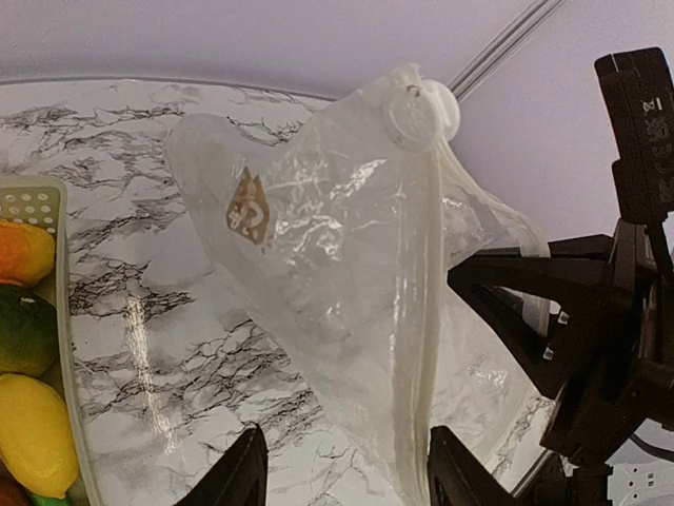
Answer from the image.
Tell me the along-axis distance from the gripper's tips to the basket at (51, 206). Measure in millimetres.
153 millimetres.
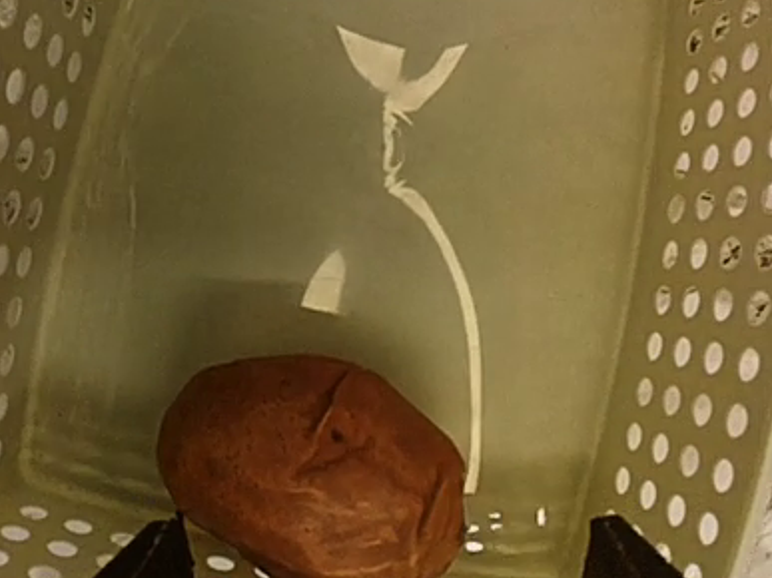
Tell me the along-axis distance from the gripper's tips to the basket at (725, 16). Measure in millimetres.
139 millimetres.
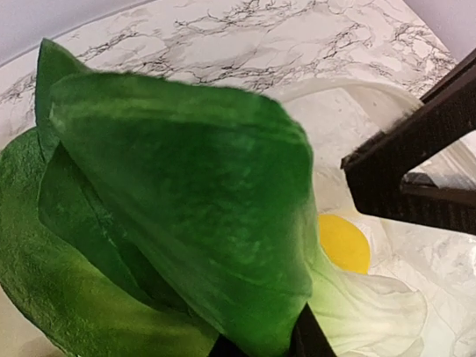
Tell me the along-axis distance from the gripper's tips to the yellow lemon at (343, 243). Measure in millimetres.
140 millimetres.
